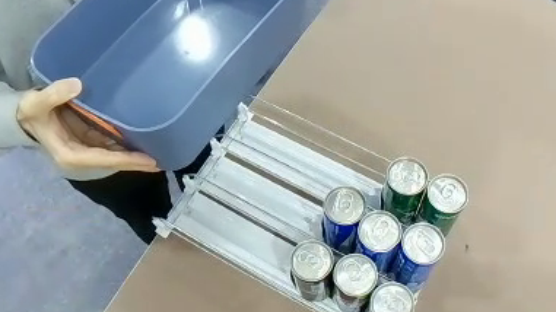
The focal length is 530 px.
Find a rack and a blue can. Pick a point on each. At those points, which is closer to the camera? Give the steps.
Rack: at (251, 203), depth: about 77.8 cm
Blue can: at (423, 239), depth: about 59.6 cm
Depths: 59.6 < 77.8
Closer: blue can
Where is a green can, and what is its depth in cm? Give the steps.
Location: (445, 193)
Edges: (426, 190), (460, 212)
Size in pixels = sqrt((460 - 426)^2 + (212 - 190)^2) = 40 px
Actual size: about 5.0 cm
Depth = focal length * actual size / size in pixels = 530 * 5.0 / 40 = 66.2 cm
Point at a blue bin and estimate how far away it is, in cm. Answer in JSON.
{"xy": [190, 21], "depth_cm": 62.5}
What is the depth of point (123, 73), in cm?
59.3
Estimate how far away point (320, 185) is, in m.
0.784
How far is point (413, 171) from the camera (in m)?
0.633
